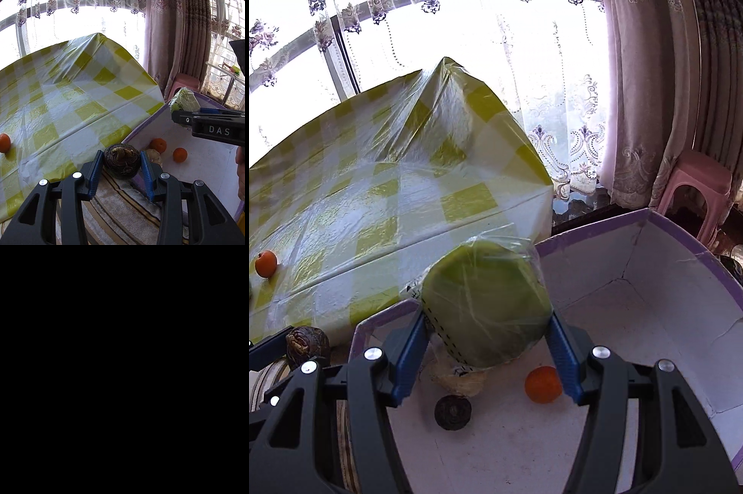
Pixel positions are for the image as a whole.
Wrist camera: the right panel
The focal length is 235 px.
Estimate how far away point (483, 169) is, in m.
0.29
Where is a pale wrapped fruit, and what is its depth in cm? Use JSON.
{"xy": [457, 380], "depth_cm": 20.5}
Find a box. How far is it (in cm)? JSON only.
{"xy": [660, 335], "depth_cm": 20.9}
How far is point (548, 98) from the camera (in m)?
0.74
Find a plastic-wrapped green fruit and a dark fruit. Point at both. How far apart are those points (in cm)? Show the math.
Plastic-wrapped green fruit: pixel (489, 300), depth: about 10.0 cm
Dark fruit: pixel (453, 412), depth: about 18.7 cm
Gap across the image: about 14.1 cm
Depth gap = 18.7 - 10.0 = 8.7 cm
Straight-line distance = sqrt(gap across the image^2 + depth gap^2) = sqrt(14.1^2 + 8.7^2) = 16.6 cm
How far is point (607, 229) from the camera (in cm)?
19.8
